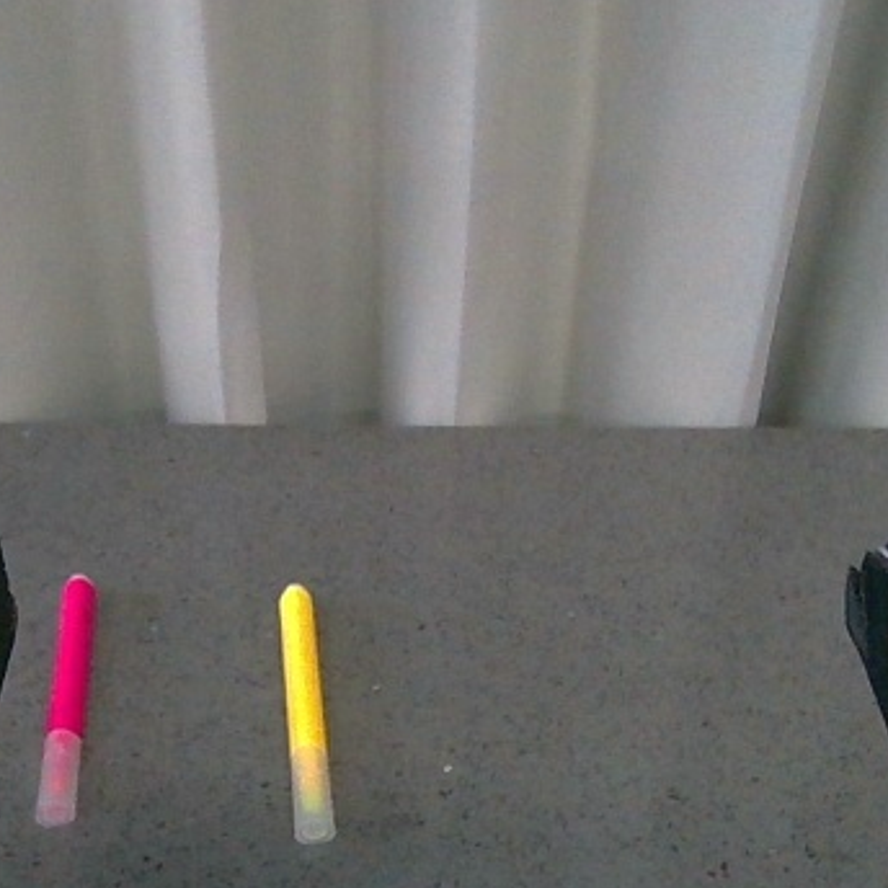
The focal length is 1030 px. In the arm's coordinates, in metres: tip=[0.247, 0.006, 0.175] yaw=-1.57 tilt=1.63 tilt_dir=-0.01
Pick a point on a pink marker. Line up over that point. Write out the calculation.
Pink marker: pixel (63, 700)
Spot straight below the gripper: below the picture
Error right in the picture ≈ -0.132 m
Error up in the picture ≈ 0.245 m
Picture right, in the arm's axes = (cos(yaw), sin(yaw)) = (cos(-1.57), sin(-1.57)) = (0.001, -1.000)
Picture up, in the arm's axes = (-sin(yaw), cos(yaw)) = (1.000, 0.001)
Move = error right × picture right + error up × picture up = -0.132 × (0.001, -1.000) + 0.245 × (1.000, 0.001) = (0.245, 0.132) m
New position = tip + move = (0.247, 0.006) + (0.245, 0.132) = (0.492, 0.138) m
Length of the move = √(0.245² + 0.132²) = 0.278 m
Lined up before moving (within 0.02 m)? 0.278 ≥ 0.02, so no
